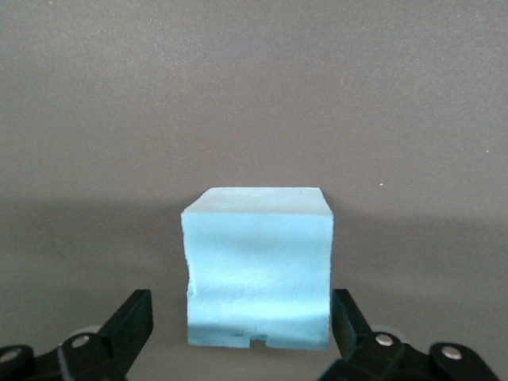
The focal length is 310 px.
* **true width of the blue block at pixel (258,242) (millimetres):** 58
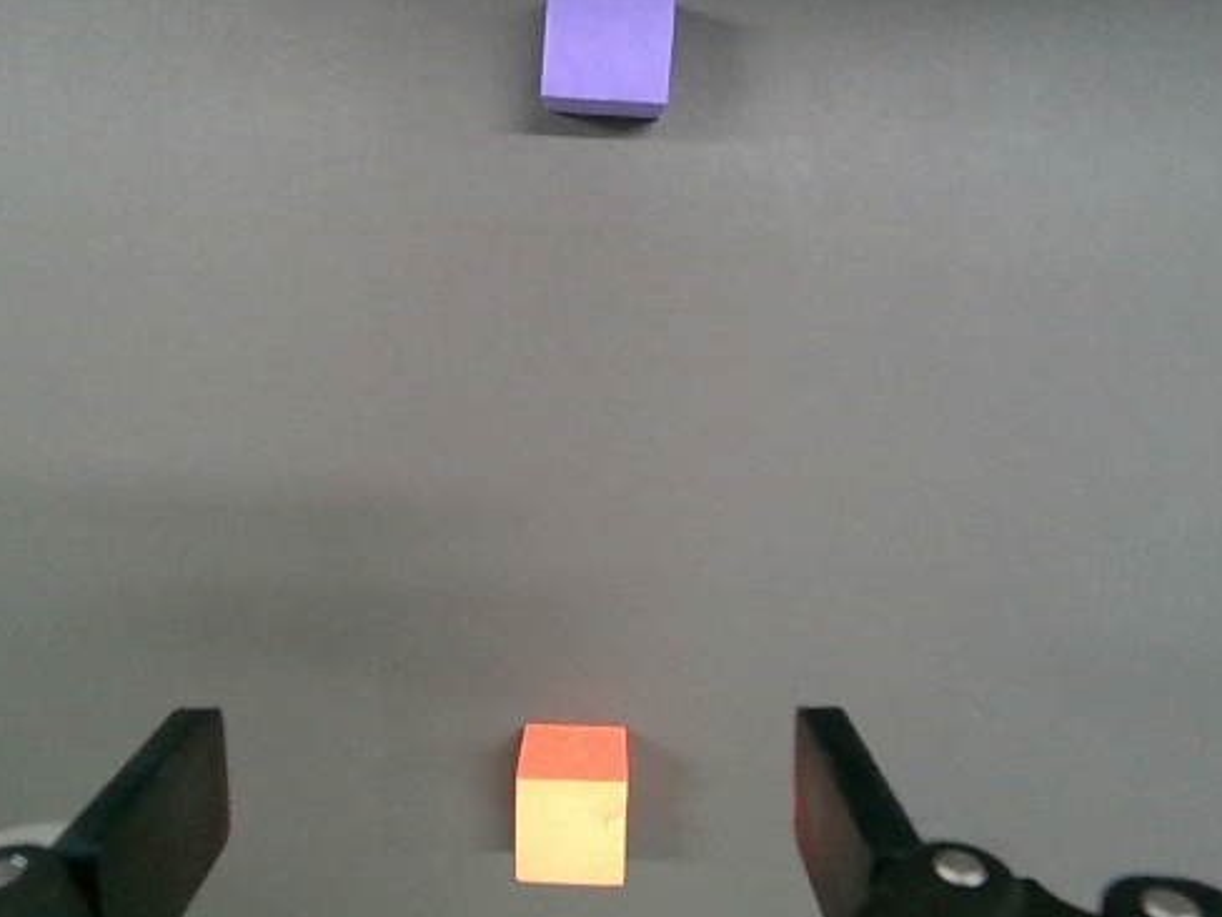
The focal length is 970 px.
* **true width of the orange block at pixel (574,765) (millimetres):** 58
